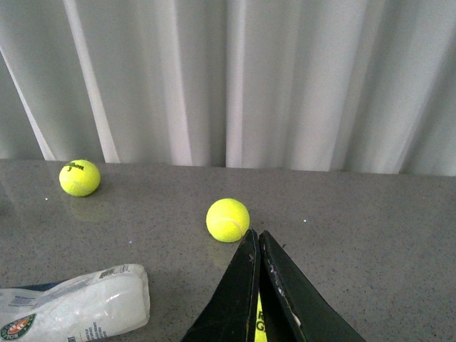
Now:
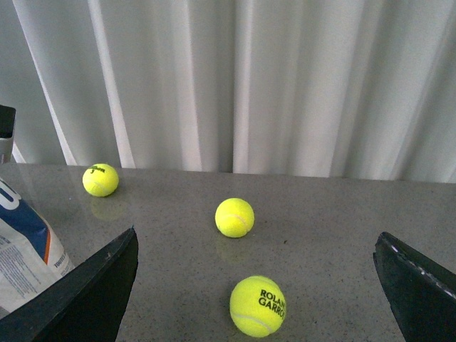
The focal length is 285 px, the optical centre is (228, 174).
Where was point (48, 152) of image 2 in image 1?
[24, 147]
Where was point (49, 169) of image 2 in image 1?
[25, 166]
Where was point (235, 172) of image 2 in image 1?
[228, 166]
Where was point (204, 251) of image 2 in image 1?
[195, 258]
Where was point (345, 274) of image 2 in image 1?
[351, 283]
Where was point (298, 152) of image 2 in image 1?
[296, 145]
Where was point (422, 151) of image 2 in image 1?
[428, 142]
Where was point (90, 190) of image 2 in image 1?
[68, 190]
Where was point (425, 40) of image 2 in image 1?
[440, 20]
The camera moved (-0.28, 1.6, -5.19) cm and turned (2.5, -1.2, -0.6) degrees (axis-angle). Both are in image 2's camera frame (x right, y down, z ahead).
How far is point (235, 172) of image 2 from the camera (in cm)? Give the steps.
In image 1: (228, 166)
Lens distortion: small
Corrected for the turn = (228, 166) rotated by (-2.5, 1.2, 0.6) degrees = (234, 178)
Parallax in y = 178 - 172 = 6 px, too small to triangulate
Estimated depth ≈ 71.0 cm
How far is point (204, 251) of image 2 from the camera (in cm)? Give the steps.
In image 1: (195, 258)
Lens distortion: small
Corrected for the turn = (195, 258) rotated by (-2.5, 1.2, 0.6) degrees = (200, 271)
Parallax in y = 271 - 251 = 20 px
Pixels from centre = 271 - 174 = 97 px
Depth = (focal length * move down - pixels from centre * move ahead) / parallax = (285 * 1.6 - 97 * (-5.19)) / 20 = (456 - (-503.43)) / 20 = 959.43 / 20 = 48.0 cm
